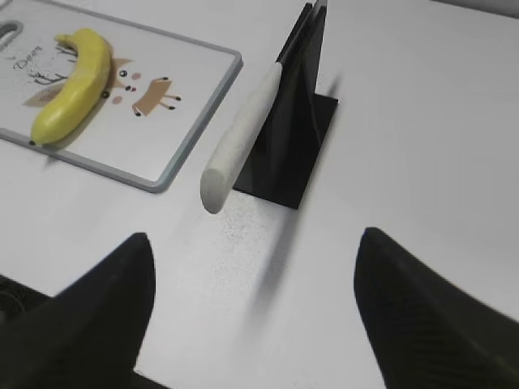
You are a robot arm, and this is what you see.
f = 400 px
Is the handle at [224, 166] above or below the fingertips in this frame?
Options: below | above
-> above
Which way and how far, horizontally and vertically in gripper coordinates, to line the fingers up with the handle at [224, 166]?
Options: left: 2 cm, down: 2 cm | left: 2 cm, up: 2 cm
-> left: 2 cm, down: 2 cm
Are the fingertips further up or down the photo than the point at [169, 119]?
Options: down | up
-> down
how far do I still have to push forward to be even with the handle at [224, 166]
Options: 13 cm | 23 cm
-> 13 cm
